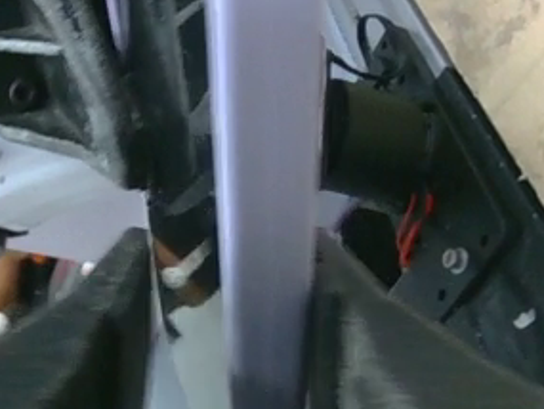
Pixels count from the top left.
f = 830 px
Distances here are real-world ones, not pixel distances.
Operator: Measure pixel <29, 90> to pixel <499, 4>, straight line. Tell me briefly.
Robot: 0.322 m
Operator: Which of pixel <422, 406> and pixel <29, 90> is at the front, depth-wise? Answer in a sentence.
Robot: That would be pixel <422, 406>.
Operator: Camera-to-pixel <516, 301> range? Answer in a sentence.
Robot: Its depth is about 0.392 m.
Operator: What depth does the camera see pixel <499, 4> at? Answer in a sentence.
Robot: Pixel <499, 4> sits about 0.454 m away.
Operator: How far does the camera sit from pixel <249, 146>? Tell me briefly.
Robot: 0.108 m from the camera.
